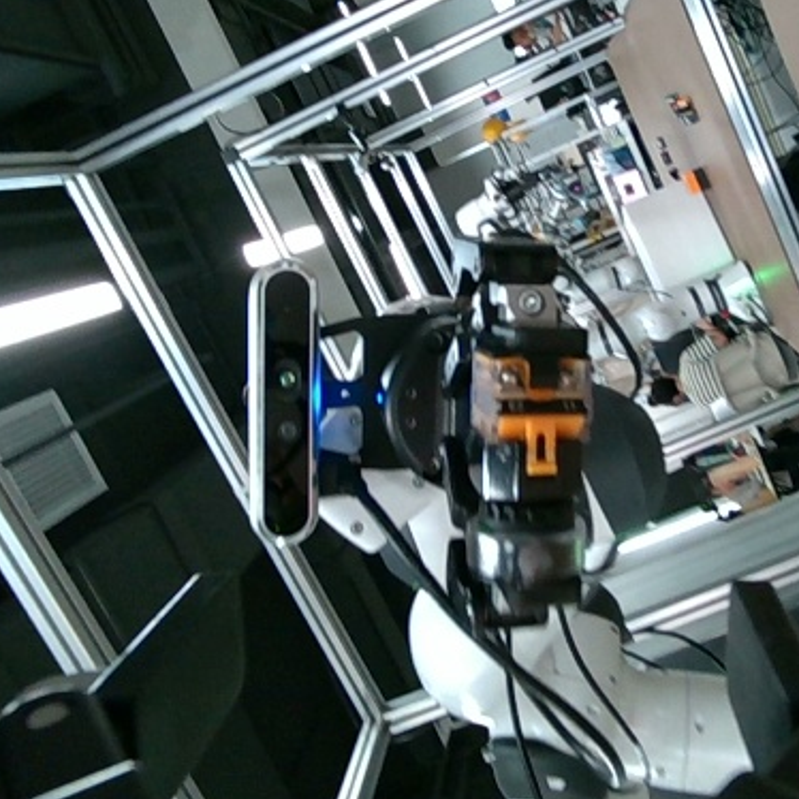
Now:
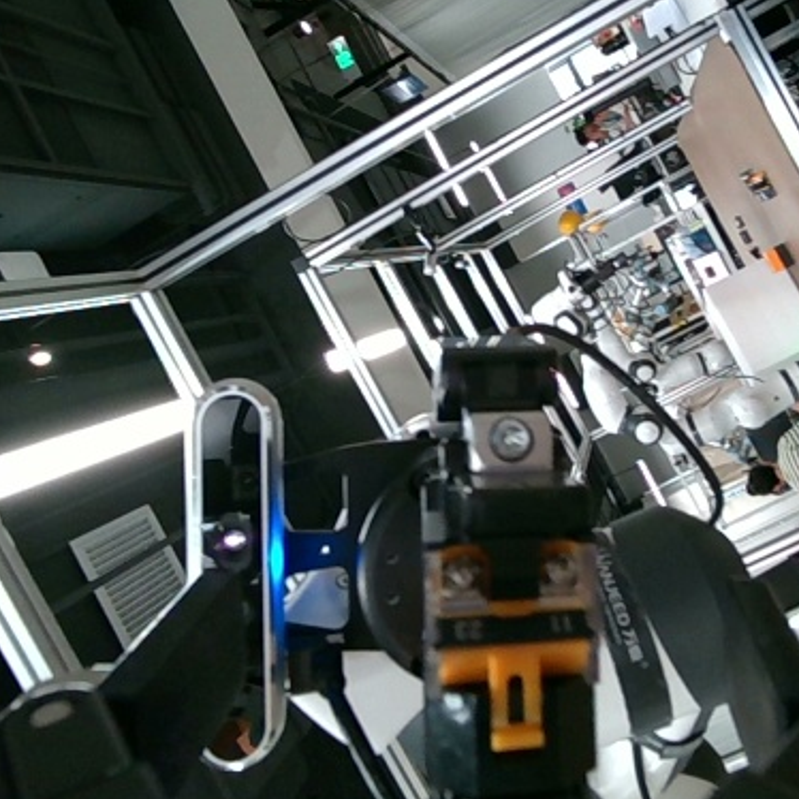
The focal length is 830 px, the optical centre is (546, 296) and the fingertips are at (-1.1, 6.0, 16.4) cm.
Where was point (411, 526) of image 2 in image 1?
[428, 371]
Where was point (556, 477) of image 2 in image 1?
[566, 323]
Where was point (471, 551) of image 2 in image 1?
[517, 361]
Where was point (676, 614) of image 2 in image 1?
[605, 463]
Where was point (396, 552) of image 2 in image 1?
[415, 390]
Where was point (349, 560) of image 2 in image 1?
[366, 400]
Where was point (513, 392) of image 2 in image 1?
[527, 272]
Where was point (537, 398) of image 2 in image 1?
[543, 278]
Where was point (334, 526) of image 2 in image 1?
[358, 375]
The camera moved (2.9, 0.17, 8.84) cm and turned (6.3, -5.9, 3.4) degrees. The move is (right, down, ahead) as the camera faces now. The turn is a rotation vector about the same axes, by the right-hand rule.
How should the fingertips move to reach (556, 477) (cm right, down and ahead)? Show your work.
Same point in image 1: (566, 323)
Lens distortion: small
Without the rotation = (566, 323) rotated by (-6.3, 5.9, -3.4) degrees = (657, 412)
Parallax in x = 657 − 556 = 101 px
Pixels from centre = 657 − 546 = 111 px
Depth = (focal length × move right − pixels from centre × move ahead) ÷ parallax = (830 × 2.9 − 111 × 8.84) ÷ 101 = (2407 − 981.24) ÷ 101 = 1425.76 ÷ 101 = 14.1 cm
Right of the camera = (x − centre x) × depth ÷ focal length = (556 − 546) × 14.1 ÷ 830 = 0.2 cm
Down from the camera = (y − centre y) × depth ÷ focal length = (477 − 296) × 14.1 ÷ 830 = 3.1 cm
From the fingertips = (right, down, depth) − fingertips = (0.2, 3.1, 14.1) − (-1.1, 6.0, 16.4) = (1.3, -2.9, -2.3) cm
Would the fingertips close on that exact spot? no
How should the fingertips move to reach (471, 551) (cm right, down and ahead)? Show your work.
Same point in image 1: (517, 361)
Lens distortion: small
Without the rotation = (517, 361) rotated by (-6.3, 5.9, -3.4) degrees = (610, 453)
Parallax in x = 610 − 471 = 139 px
Pixels from centre = 610 − 546 = 64 px
Depth = (focal length × move right − pixels from centre × move ahead) ÷ parallax = (830 × 2.9 − 64 × 8.84) ÷ 139 = (2407 − 565.76) ÷ 139 = 1841.24 ÷ 139 = 13.2 cm
Right of the camera = (x − centre x) × depth ÷ focal length = (471 − 546) × 13.2 ÷ 830 = -1.2 cm
Down from the camera = (y − centre y) × depth ÷ focal length = (551 − 296) × 13.2 ÷ 830 = 4.1 cm
From the fingertips = (right, down, depth) − fingertips = (-1.2, 4.1, 13.2) − (-1.1, 6.0, 16.4) = (-0.1, -1.9, -3.2) cm
Would the fingertips close on that exact spot? no
